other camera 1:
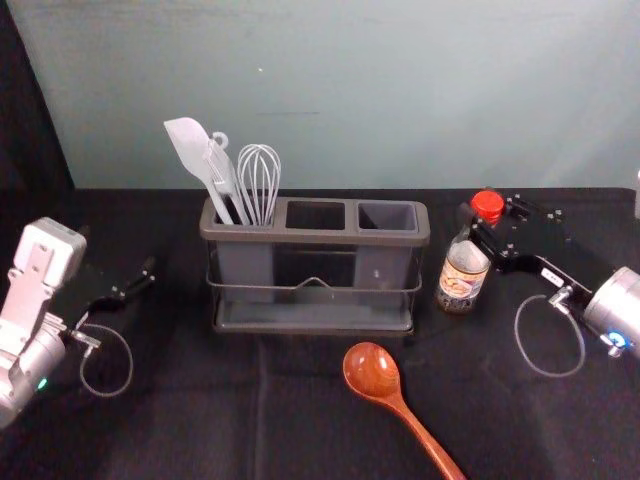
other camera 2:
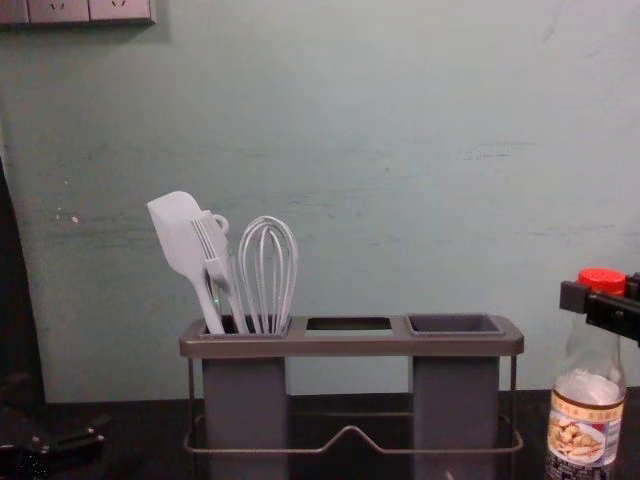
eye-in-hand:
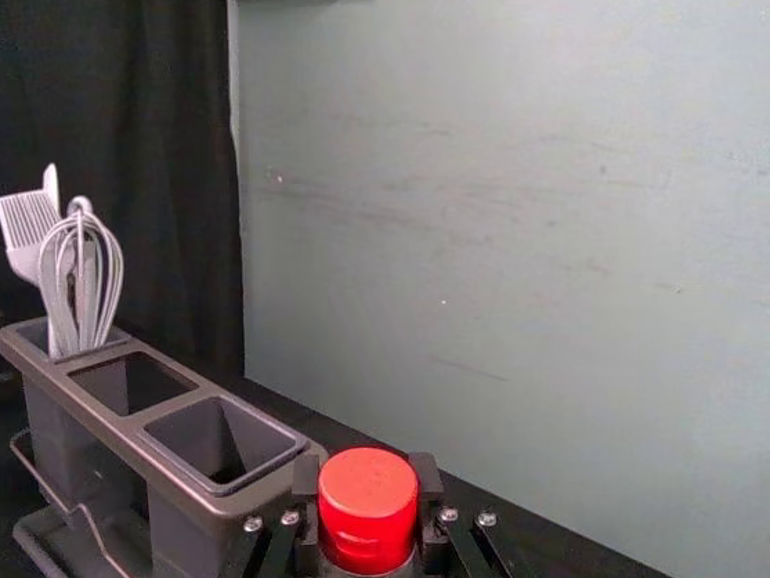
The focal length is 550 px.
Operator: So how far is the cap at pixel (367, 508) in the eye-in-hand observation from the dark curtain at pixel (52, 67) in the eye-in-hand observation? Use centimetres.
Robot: ~86.2 centimetres.
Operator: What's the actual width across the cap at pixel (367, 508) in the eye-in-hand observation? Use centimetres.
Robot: ~2.4 centimetres.
